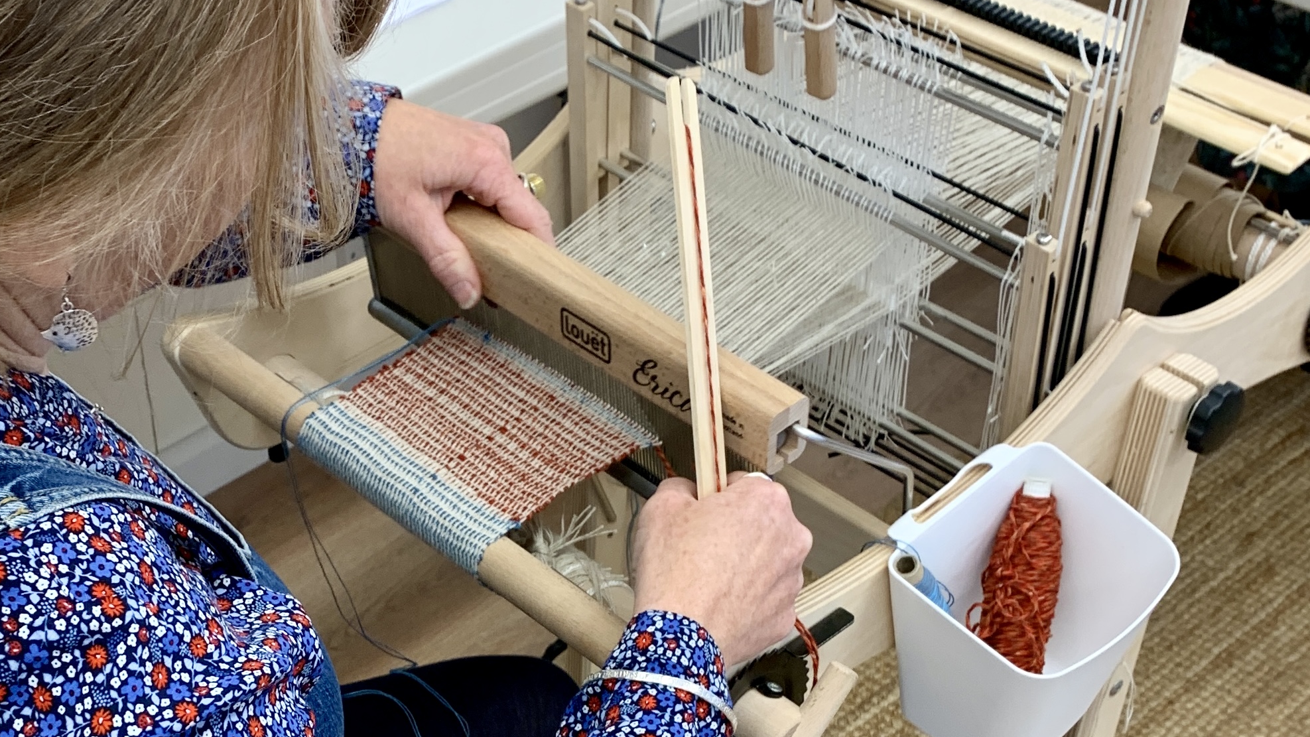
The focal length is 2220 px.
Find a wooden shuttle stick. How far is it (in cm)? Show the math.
Pixel: (695, 282)
Edge pixels: (680, 76), (710, 491)
Apparent size = √((710 - 680)² + (491 - 76)²) = 416 px
Actual size ≈ 21.0 cm
Depth = focal length · actual size / apparent size = 2220 · 21.0 / 416 = 112.1 cm
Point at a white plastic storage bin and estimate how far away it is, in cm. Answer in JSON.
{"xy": [1080, 627], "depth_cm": 127.2}
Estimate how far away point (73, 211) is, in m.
0.93
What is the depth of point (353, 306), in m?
1.40
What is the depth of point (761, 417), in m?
1.11
